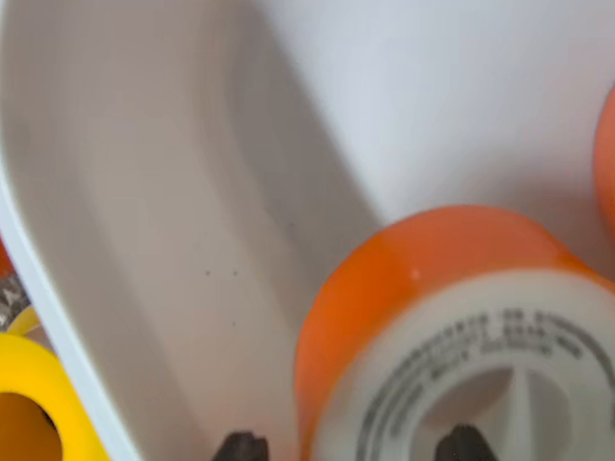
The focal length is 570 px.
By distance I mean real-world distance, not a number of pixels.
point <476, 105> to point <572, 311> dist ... 5.3 cm
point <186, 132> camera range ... 13.8 cm
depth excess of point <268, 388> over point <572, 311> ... 3.3 cm
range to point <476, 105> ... 13.2 cm
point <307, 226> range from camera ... 15.0 cm
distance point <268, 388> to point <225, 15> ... 8.3 cm
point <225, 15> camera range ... 13.9 cm
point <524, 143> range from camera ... 13.1 cm
